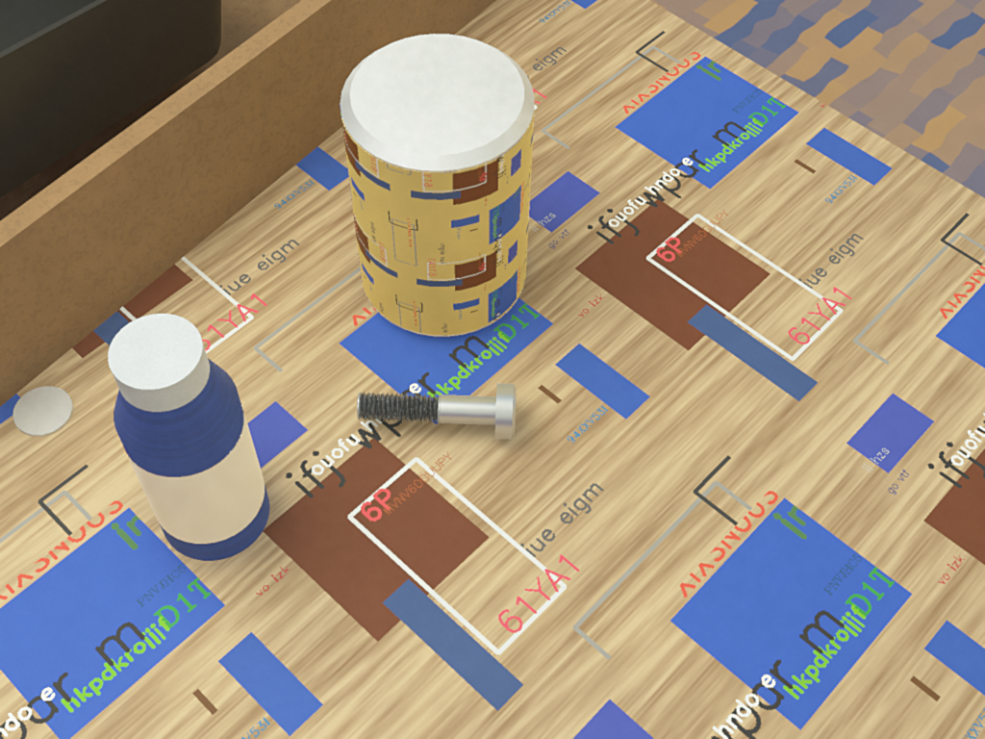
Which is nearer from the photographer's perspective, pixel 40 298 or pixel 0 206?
pixel 40 298

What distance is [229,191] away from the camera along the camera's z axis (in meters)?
0.559

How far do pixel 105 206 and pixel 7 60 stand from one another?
0.067 m

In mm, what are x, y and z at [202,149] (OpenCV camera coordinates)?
(-125, -95, 528)

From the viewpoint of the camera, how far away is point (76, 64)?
501mm

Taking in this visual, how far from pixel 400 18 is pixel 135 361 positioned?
27.6 cm

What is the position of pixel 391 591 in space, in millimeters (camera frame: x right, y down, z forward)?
(-38, 84, 465)

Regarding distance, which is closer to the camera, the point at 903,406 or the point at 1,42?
the point at 903,406

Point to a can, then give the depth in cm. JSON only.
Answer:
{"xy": [440, 181], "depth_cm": 44.8}

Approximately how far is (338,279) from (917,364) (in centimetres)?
25.7

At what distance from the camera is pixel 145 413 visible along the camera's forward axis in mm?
398

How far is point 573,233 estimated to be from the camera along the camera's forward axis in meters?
0.567

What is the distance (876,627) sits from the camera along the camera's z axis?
1.503 ft

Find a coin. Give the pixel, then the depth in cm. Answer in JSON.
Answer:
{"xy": [42, 411], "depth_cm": 50.6}

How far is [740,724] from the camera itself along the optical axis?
437 mm

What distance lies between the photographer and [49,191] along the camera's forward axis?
478 mm

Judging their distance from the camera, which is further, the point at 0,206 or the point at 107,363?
the point at 0,206

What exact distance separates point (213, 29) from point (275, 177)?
7.7 cm

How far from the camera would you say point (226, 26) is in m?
0.642
